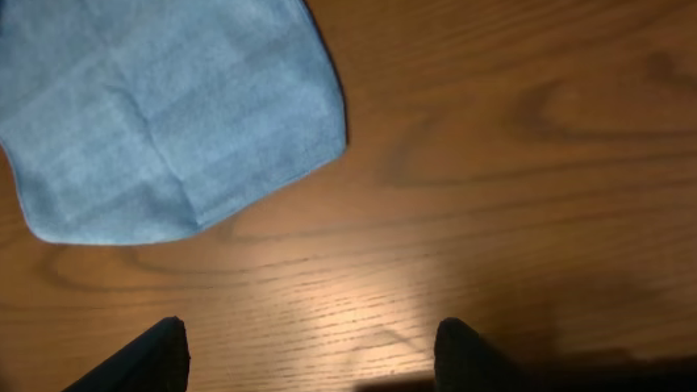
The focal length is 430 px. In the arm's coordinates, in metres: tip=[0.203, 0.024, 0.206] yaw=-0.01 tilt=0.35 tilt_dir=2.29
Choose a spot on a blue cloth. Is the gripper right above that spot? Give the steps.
Blue cloth: pixel (142, 65)
Where the gripper would land: (380, 191)
Offset right in the picture: about -0.186 m
Offset up in the picture: about 0.092 m
Picture right, in the arm's axes = (cos(yaw), sin(yaw)) = (cos(-0.01), sin(-0.01)) = (1.000, -0.010)
Picture up, in the arm's axes = (-sin(yaw), cos(yaw)) = (0.010, 1.000)
Move = offset right * picture right + offset up * picture up = -0.186 * (1.000, -0.010) + 0.092 * (0.010, 1.000) = (-0.185, 0.094) m
New position = tip + move = (0.203, 0.024) + (-0.185, 0.094) = (0.018, 0.118) m
Length of the move = sqrt((-0.185)^2 + 0.094^2) = 0.208 m
Lined up (within 0.02 m)? 0.208 >= 0.02, so no
